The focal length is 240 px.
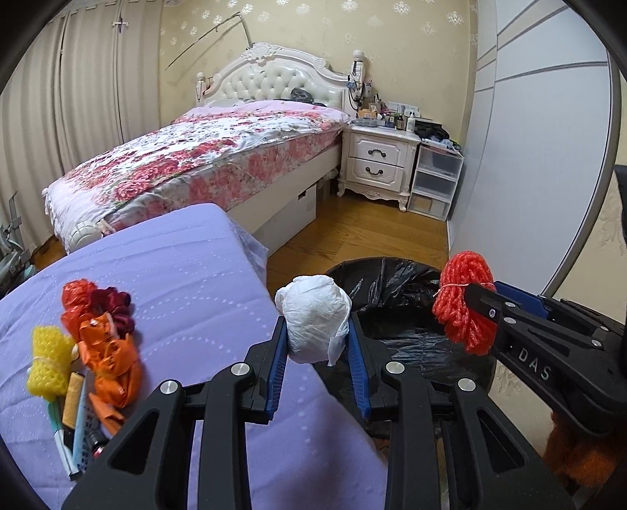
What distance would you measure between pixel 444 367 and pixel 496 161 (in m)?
0.855

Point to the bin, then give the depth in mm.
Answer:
(392,283), 357 mm

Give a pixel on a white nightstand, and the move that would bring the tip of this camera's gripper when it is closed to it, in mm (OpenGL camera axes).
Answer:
(378, 161), offset (422, 734, -1373)

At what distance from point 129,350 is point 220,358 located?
0.075 meters

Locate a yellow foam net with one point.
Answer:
(49, 359)

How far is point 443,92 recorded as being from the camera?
1.320 metres

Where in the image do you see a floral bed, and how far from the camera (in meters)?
(212, 157), 0.652 meters

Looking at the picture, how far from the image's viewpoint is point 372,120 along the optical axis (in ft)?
4.937

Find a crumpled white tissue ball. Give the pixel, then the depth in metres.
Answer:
(314, 320), 0.106 metres

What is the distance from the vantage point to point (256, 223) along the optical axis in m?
0.982

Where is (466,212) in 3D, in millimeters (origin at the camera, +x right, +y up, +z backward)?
(785, 270, -1072)

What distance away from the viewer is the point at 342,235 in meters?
1.403

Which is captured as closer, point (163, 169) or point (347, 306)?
point (347, 306)

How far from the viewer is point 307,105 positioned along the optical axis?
1.395 meters

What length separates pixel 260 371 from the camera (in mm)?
76

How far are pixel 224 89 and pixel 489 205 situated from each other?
254.1cm

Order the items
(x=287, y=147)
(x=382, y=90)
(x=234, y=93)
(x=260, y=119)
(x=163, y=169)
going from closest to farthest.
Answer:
1. (x=163, y=169)
2. (x=287, y=147)
3. (x=260, y=119)
4. (x=382, y=90)
5. (x=234, y=93)

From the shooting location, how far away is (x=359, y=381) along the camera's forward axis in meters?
0.078

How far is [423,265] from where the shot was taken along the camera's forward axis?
35.4 cm

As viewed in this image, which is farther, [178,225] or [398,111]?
[398,111]

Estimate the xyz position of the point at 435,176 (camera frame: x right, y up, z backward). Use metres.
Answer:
(0.824, 0.607, -1.449)

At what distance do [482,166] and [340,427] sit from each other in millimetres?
1199
